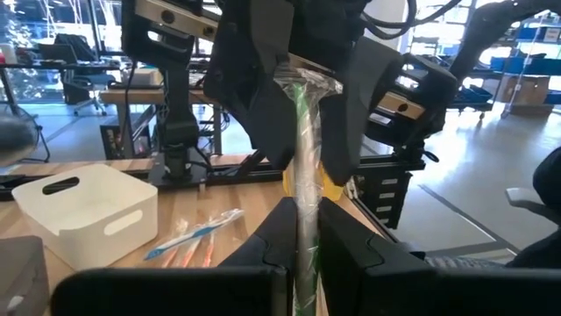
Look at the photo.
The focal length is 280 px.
<question>Depth check: which is nearer the camera, the spot at (336,190) or the green toothbrush at pixel (304,167)?</question>
<answer>the green toothbrush at pixel (304,167)</answer>
<question>Guess how far the spot at (430,35) is from the lens.</question>
<answer>393 cm</answer>
<question>The spot at (524,221) or the spot at (342,127): which one is farther away from the camera?</question>
<answer>the spot at (524,221)</answer>
<question>How far does the green toothbrush at pixel (304,167) sit from the spot at (446,227)?</question>
<answer>229 cm</answer>
